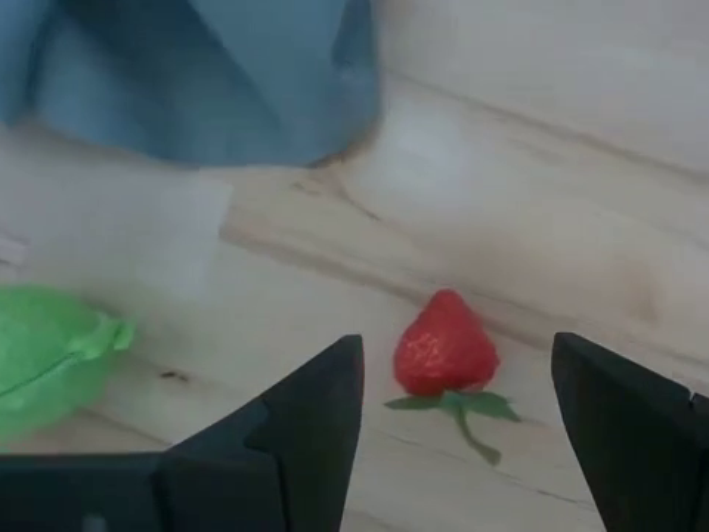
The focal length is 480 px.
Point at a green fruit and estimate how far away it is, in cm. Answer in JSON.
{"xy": [14, 359], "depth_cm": 13.5}
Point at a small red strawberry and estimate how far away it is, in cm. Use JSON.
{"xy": [442, 348], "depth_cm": 14.1}
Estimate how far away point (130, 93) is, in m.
0.16
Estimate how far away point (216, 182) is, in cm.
17.3
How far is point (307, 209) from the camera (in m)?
0.17
